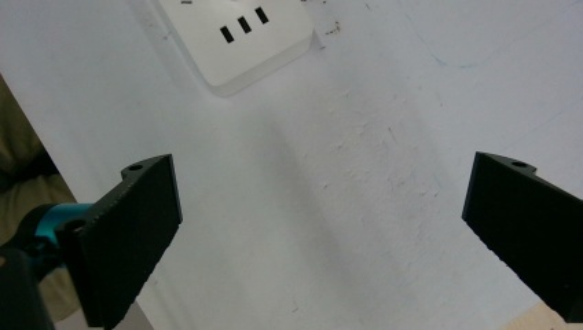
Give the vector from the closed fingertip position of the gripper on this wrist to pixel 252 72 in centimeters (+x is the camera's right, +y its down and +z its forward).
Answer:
(-3.6, -7.3, 10.1)

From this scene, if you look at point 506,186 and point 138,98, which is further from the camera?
point 138,98

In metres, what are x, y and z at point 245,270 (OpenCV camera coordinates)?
(-0.035, 0.081, 0.229)

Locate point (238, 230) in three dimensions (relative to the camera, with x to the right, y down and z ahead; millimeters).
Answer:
(-40, 51, 230)

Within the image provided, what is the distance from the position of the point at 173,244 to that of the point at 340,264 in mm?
129

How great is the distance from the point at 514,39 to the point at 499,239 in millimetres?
245

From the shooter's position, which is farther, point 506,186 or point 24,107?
point 24,107

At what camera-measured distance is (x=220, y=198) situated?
0.23 metres

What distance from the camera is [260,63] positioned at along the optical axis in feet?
0.68

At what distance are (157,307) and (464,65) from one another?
310 mm

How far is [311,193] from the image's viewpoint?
23.4cm

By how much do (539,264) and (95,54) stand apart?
28.6 cm

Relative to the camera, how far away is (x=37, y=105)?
227mm

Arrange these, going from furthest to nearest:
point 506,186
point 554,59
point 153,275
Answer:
point 554,59
point 153,275
point 506,186

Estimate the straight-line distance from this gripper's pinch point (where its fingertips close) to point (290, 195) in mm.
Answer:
123

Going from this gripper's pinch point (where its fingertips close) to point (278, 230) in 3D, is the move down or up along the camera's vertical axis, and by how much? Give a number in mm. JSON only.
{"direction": "down", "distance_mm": 44}

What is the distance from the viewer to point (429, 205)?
23.9 centimetres

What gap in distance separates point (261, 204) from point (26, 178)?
1.240 ft

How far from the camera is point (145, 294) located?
22.4 cm

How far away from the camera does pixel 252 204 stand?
0.23m

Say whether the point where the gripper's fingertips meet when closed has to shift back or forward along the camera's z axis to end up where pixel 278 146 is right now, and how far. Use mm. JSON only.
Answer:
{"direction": "forward", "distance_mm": 123}

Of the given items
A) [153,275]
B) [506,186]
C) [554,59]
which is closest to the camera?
[506,186]

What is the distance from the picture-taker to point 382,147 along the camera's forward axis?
239 millimetres

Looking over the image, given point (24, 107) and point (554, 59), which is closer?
point (24, 107)

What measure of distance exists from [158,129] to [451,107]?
9.24 inches

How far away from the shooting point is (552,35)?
0.25m

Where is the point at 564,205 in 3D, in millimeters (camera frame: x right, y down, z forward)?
(60, 9, 65)
